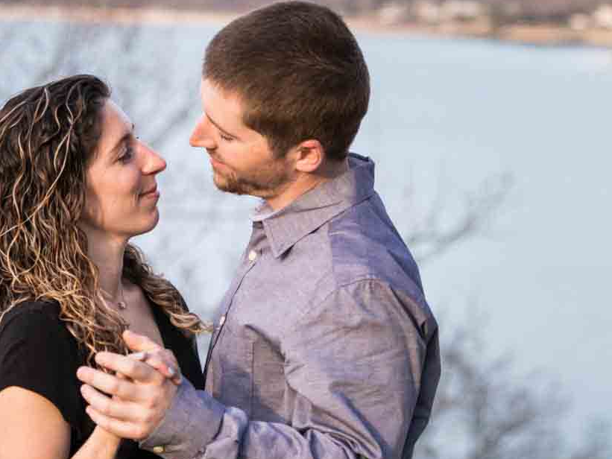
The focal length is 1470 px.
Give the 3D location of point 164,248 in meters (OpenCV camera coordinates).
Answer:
(-1.99, 0.26, 20.83)

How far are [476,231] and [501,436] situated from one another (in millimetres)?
3117

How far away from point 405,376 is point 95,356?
42 centimetres

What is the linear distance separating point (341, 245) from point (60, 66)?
707 inches

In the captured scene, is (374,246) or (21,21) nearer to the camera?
(374,246)

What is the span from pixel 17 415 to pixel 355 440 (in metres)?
0.47

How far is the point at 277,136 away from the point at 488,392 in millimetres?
19580

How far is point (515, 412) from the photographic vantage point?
67.9 ft

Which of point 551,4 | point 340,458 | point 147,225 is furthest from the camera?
point 551,4

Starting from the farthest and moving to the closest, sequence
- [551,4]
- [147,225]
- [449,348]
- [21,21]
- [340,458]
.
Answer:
[551,4] → [449,348] → [21,21] → [147,225] → [340,458]

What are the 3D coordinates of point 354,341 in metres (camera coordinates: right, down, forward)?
(0.07, 0.15, 2.00)

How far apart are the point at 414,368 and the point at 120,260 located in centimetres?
57

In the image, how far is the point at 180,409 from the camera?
1.92m

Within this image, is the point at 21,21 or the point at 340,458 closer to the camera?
the point at 340,458

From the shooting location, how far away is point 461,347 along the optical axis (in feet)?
89.9

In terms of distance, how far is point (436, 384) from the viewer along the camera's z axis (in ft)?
7.20

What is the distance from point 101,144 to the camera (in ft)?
7.43

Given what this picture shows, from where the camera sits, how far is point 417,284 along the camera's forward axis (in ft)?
6.89

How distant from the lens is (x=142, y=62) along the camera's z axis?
20211 mm

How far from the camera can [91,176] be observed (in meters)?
2.25

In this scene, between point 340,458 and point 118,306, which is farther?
point 118,306

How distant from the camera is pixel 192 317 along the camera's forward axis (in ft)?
8.15

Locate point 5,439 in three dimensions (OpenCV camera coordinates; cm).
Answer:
(-41, 28, 204)
